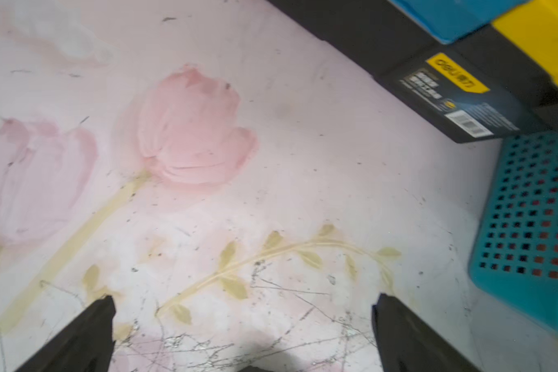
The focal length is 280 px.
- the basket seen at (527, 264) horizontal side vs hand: right
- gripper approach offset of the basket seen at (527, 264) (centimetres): 11.4
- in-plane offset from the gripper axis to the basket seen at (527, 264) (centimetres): right: 24.8, down: 9.9
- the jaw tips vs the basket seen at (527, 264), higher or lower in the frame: lower
